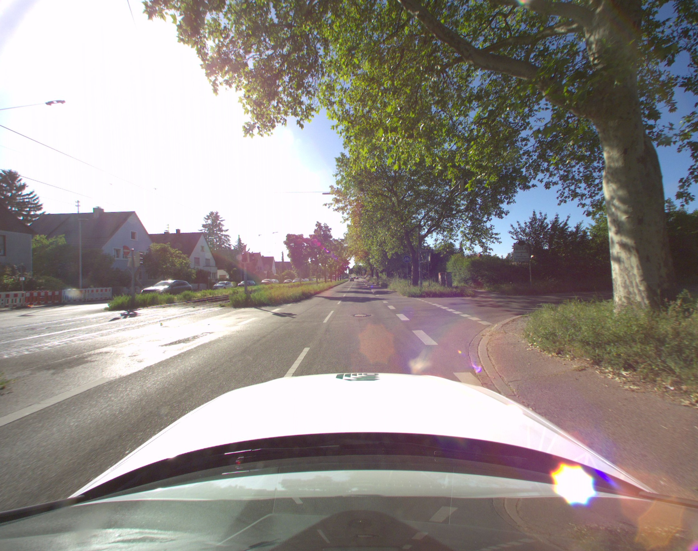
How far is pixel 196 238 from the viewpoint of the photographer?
5035 cm

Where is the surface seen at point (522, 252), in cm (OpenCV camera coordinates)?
(1225, -153, 1896)

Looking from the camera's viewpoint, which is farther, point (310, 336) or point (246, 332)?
point (246, 332)

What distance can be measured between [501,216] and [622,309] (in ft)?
46.1

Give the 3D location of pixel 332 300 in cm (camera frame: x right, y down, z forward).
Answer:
(-144, 171, 1726)

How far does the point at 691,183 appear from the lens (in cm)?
752

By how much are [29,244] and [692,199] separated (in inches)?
1710

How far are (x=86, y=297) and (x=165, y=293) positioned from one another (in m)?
6.70

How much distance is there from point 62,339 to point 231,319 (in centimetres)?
419

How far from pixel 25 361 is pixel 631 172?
11.0m

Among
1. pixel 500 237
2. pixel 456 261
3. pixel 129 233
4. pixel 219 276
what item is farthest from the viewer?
pixel 219 276

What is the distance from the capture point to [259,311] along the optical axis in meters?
12.1

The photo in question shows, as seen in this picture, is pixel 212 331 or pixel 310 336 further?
pixel 212 331

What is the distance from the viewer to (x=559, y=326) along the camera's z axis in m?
4.59

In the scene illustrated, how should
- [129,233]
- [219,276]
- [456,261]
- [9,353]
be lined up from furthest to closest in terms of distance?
1. [219,276]
2. [129,233]
3. [456,261]
4. [9,353]

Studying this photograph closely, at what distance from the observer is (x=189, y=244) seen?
49160mm

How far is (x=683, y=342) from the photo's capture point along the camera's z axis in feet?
10.5

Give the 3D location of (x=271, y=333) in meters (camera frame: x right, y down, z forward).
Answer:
(-2.20, 1.56, 6.92)

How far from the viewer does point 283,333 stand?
22.7ft

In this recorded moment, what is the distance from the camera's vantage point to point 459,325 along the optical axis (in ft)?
24.5

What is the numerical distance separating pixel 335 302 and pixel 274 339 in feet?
29.4

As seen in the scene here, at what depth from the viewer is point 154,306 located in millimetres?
15138

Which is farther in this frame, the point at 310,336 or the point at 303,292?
the point at 303,292
